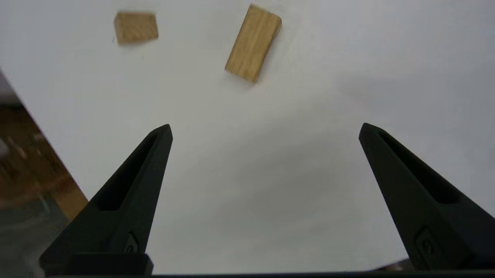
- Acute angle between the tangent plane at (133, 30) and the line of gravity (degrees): 46 degrees
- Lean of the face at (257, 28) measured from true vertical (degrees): 89 degrees
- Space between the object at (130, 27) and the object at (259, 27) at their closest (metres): 0.09m
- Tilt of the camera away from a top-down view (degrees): 16 degrees
